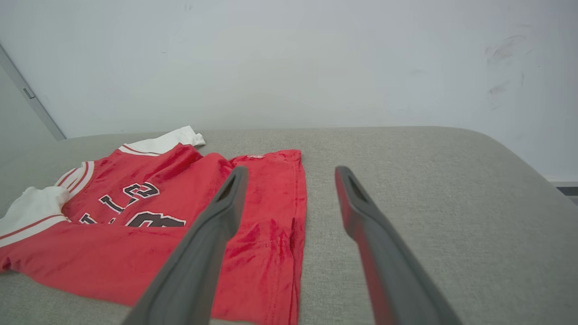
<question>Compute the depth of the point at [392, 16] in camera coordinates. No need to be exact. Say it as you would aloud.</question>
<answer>Forty-eight centimetres.</answer>
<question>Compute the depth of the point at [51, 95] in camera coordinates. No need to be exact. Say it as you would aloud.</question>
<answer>Seventy-two centimetres.</answer>
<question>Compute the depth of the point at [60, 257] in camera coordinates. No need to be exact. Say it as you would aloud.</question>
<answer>Twenty-three centimetres.</answer>
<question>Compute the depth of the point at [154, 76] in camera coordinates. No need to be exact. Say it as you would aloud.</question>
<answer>Sixty-three centimetres.</answer>
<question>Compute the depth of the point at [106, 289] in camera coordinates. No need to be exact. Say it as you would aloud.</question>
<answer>Twenty-one centimetres.</answer>
